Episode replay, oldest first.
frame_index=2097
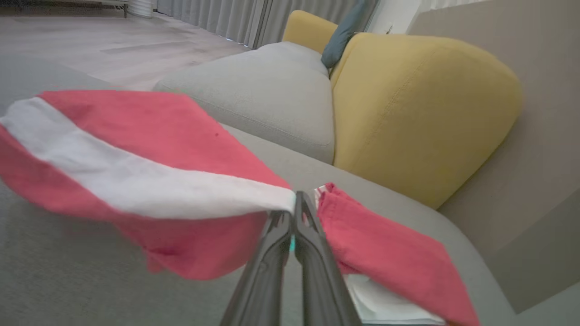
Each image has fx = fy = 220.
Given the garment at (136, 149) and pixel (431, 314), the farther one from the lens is pixel (431, 314).
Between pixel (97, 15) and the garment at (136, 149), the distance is 315 cm.
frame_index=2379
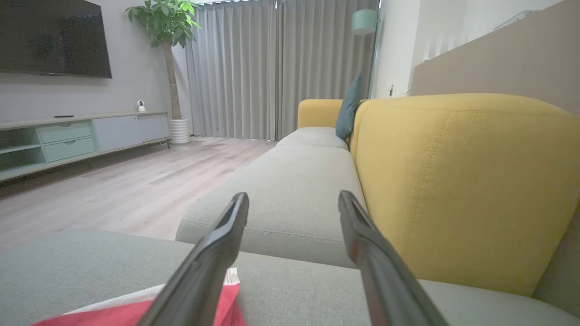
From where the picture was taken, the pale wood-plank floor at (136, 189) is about 168 cm away.
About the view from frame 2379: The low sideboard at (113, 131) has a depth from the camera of 222 cm.
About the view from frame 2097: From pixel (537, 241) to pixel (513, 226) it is 5 cm.
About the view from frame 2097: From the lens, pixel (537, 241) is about 42 cm away.
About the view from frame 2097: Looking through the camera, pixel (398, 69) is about 50 cm away.
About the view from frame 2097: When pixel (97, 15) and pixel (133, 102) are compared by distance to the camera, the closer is pixel (133, 102).
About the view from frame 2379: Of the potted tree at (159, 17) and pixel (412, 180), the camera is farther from the potted tree at (159, 17).
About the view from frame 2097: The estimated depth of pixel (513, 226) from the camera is 44 cm.
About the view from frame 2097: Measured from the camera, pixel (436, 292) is 25 cm away.
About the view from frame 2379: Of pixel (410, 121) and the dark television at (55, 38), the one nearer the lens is pixel (410, 121).
